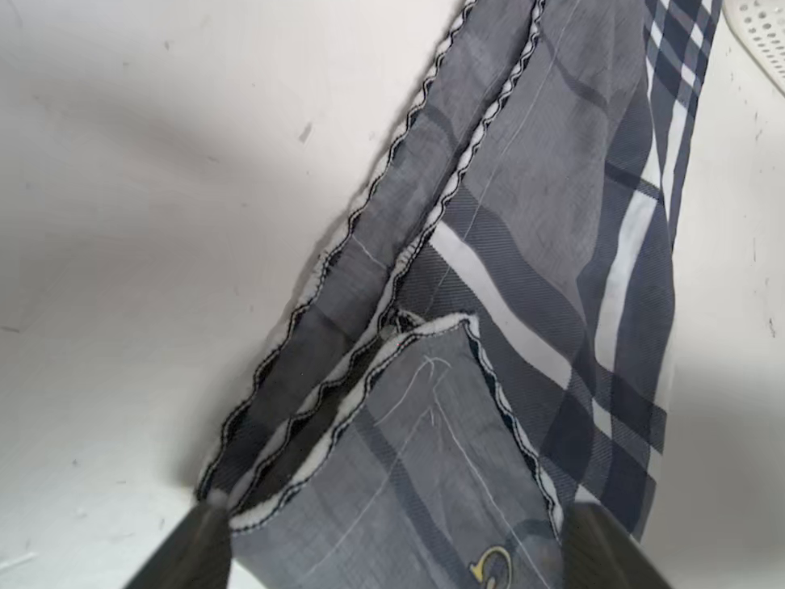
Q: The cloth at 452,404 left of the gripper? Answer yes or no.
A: No
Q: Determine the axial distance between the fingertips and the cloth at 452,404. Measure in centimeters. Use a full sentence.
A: The axial distance from the jaws to the cloth at 452,404 is 8.9 centimeters.
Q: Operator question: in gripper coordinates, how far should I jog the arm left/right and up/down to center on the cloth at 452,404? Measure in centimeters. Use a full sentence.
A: To center the cloth at 452,404 on the tool axis, the gripper moves 2.0 centimeters right and 6.1 centimeters down.
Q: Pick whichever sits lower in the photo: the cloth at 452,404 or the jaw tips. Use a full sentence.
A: In the photo, the jaw tips appear lower than the cloth at 452,404.
